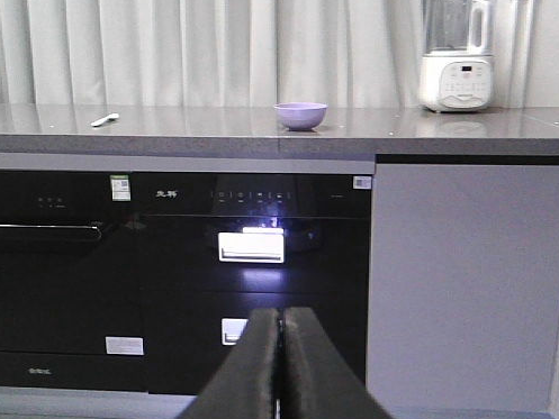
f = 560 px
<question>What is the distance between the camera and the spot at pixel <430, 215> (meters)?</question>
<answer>Somewhere near 1.326 meters.</answer>
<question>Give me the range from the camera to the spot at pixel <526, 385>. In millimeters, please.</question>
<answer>Roughly 1387 millimeters.</answer>
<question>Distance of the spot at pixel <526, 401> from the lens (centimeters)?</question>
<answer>140.1 centimeters.</answer>
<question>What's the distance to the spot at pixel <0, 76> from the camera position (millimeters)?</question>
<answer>Around 2017 millimeters.</answer>
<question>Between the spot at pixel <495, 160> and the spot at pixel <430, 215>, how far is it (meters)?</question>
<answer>Roughly 0.191 meters.</answer>
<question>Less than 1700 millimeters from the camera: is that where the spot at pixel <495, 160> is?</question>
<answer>Yes.</answer>
